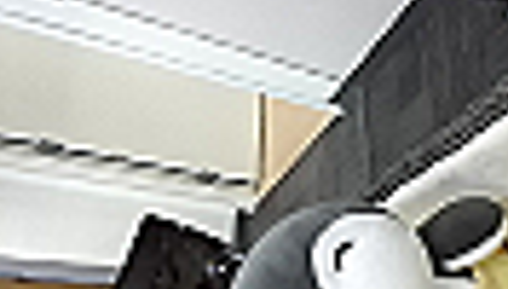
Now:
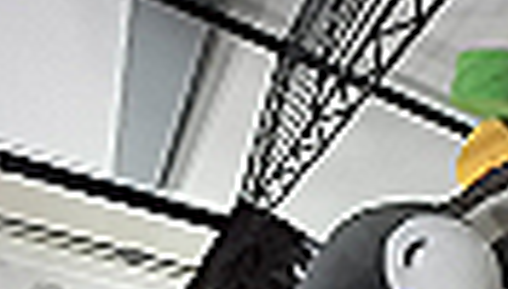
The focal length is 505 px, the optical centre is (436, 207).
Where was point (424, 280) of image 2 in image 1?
[357, 282]
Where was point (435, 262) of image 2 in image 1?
[366, 263]
